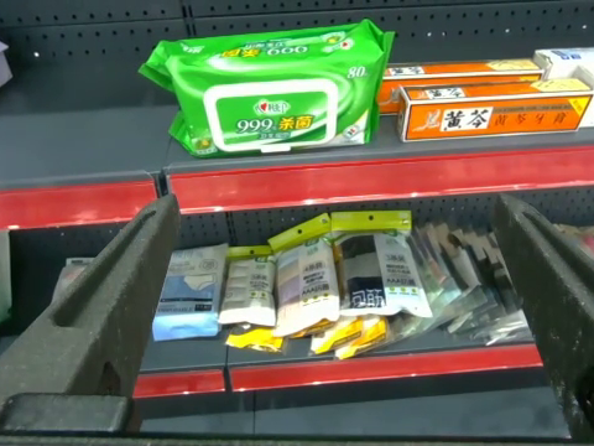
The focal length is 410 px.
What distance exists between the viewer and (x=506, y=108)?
0.40 m

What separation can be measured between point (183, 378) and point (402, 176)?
0.52 m

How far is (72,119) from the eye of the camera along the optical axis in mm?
486

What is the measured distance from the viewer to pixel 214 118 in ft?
1.18

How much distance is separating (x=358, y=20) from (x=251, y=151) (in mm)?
322

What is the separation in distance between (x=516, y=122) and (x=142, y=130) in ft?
1.30

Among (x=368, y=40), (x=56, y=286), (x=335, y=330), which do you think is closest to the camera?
(x=368, y=40)

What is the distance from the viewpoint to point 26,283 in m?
0.83

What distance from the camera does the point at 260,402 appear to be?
37.47 inches

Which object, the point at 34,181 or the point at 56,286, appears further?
the point at 56,286

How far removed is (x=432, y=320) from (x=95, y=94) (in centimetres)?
60.7

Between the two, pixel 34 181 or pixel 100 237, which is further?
pixel 100 237

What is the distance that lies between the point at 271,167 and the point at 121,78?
0.31 metres

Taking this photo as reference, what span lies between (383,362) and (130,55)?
0.63m

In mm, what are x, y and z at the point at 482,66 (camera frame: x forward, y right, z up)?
(443, 202, 170)

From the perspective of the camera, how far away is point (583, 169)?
0.42 meters

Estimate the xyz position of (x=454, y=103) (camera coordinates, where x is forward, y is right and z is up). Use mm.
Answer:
(391, 151, 114)

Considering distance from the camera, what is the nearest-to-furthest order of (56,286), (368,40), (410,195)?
(368,40) < (410,195) < (56,286)

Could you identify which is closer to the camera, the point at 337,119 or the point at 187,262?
the point at 337,119

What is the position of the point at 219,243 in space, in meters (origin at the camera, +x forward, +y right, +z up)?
(0.840, -0.156, -0.042)

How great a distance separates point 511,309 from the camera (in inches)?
28.02

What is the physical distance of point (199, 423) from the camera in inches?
34.27

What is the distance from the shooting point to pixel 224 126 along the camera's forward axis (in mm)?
367
